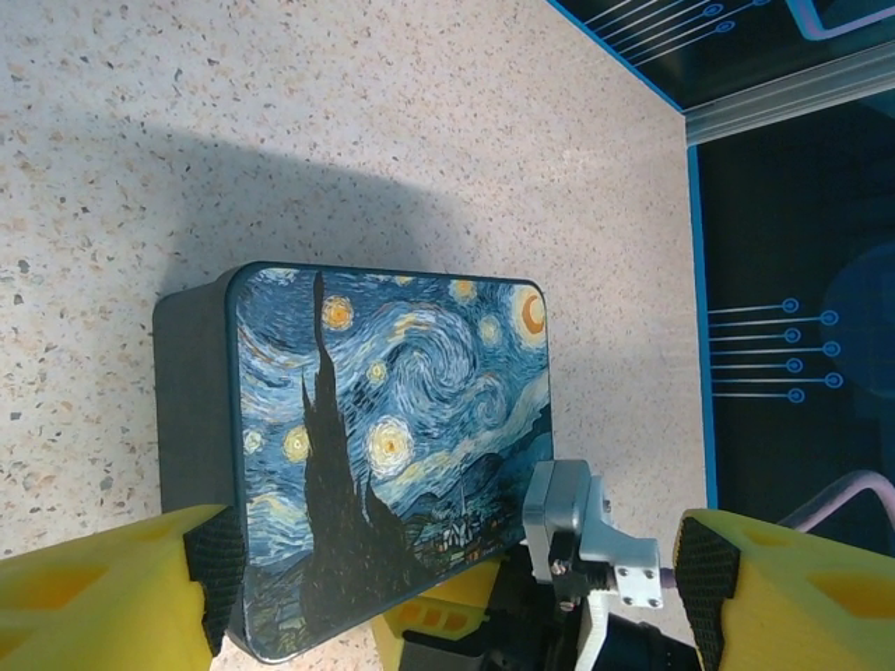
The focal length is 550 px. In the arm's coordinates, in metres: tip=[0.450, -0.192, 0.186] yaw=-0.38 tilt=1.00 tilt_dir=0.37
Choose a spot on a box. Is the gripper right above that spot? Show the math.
Box: at (393, 421)
Spot straight below the gripper: (122, 464)
Gap right in the image: about 0.071 m
Gap up in the image: about 0.016 m
Image right, in the arm's axes = (cos(yaw), sin(yaw)) = (cos(-0.38), sin(-0.38)) = (0.929, -0.371)
Image up, in the arm's axes = (-sin(yaw), cos(yaw)) = (0.371, 0.929)
Move = gap right * image right + gap up * image up = 0.071 * (0.929, -0.371) + 0.016 * (0.371, 0.929) = (0.072, -0.011) m
Target = tip + move = (0.450, -0.192) + (0.072, -0.011) = (0.522, -0.203) m
Length of the move = sqrt(0.072^2 + (-0.011)^2) = 0.073 m
Lined up (within 0.02 m)? 0.073 >= 0.02, so no
